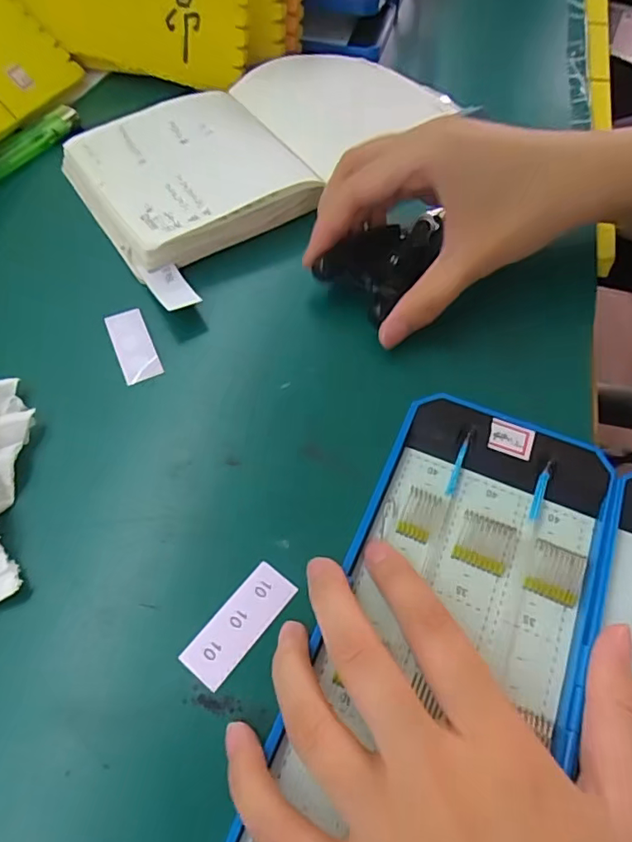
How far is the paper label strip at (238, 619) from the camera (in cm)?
19.4
